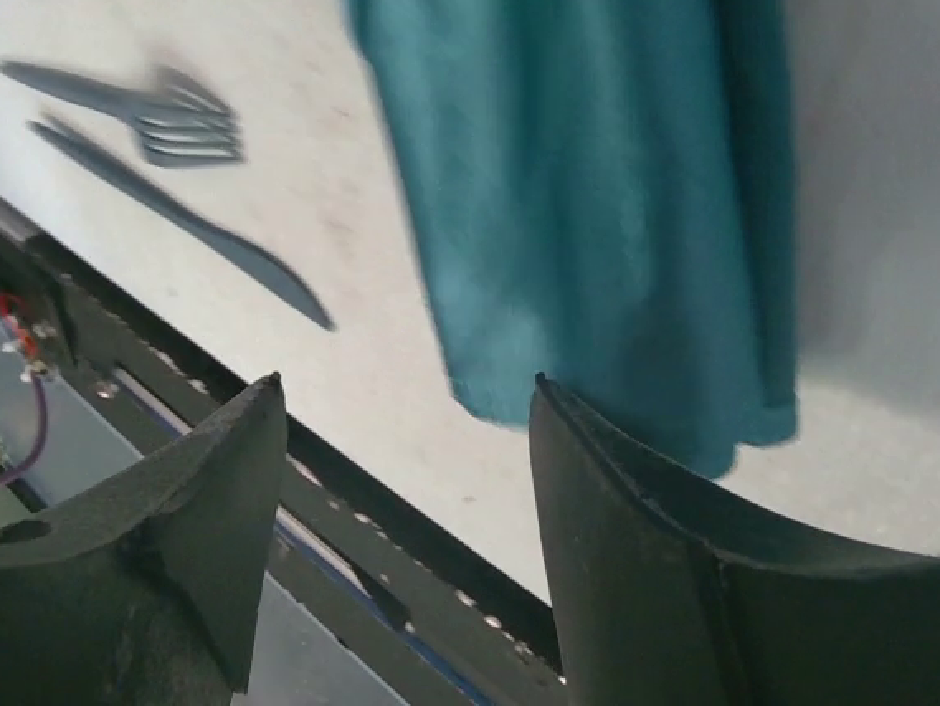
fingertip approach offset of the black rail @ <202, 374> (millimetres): 115
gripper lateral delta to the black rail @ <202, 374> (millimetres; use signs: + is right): -102
